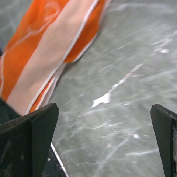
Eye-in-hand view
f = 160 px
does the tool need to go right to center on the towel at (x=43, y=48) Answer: no
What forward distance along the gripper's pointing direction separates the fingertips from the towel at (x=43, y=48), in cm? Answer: 14.4 centimeters
